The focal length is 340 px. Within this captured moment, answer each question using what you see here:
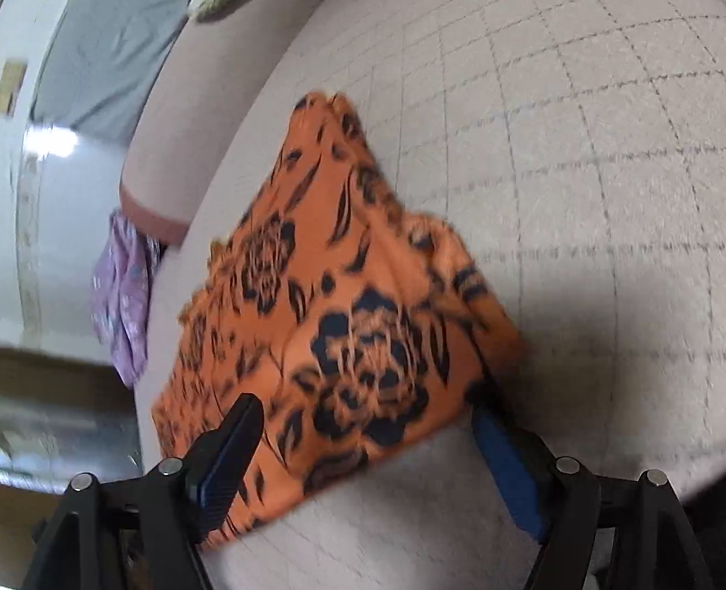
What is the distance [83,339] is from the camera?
1121 mm

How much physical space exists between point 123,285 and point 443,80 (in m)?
0.856

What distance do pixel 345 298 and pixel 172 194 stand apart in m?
0.654

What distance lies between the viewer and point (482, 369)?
10.2cm

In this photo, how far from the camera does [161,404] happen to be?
17.16 inches

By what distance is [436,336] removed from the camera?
11.4cm

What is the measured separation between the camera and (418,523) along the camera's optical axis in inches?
4.86

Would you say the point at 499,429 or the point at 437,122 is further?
the point at 437,122

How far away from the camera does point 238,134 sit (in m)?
0.532

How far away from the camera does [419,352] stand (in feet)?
0.395

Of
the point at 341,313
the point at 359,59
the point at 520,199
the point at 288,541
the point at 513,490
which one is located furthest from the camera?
the point at 359,59

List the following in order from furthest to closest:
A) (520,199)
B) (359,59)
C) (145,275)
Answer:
(145,275) > (359,59) > (520,199)

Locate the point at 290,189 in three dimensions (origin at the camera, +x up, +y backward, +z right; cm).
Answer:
(7.5, -23.0, -5.2)

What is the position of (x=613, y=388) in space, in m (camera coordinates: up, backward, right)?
(-0.029, -0.083, 0.079)

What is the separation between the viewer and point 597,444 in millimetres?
81

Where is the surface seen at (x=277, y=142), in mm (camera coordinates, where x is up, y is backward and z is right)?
(168, -340, -94)

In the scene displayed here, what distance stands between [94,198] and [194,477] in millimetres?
1128

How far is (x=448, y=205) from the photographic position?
14.8 centimetres

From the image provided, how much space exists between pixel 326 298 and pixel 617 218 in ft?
0.425

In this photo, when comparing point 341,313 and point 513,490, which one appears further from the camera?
point 341,313

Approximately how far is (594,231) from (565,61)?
0.084 meters

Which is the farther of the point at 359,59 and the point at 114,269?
the point at 114,269

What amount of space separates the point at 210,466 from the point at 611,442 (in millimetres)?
116
